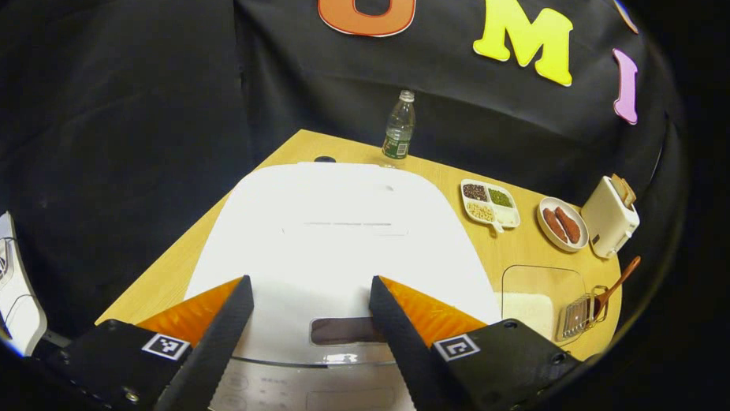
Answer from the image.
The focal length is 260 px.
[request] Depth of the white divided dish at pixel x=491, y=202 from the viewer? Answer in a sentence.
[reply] The white divided dish at pixel x=491, y=202 is at a depth of 50.8 cm.
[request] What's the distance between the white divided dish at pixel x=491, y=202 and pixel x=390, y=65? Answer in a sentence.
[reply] Pixel x=390, y=65 lies at a distance from the white divided dish at pixel x=491, y=202 of about 45.0 cm.
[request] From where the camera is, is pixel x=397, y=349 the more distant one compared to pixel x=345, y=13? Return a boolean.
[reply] False
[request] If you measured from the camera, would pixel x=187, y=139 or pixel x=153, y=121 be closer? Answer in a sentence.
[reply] Pixel x=187, y=139 and pixel x=153, y=121 differ in depth, and the closer of them is pixel x=153, y=121.
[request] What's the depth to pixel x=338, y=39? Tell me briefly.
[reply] The range from the camera to pixel x=338, y=39 is 51.5 cm.
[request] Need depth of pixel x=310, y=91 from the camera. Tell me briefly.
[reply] The z-distance from the camera to pixel x=310, y=91 is 62.0 cm.
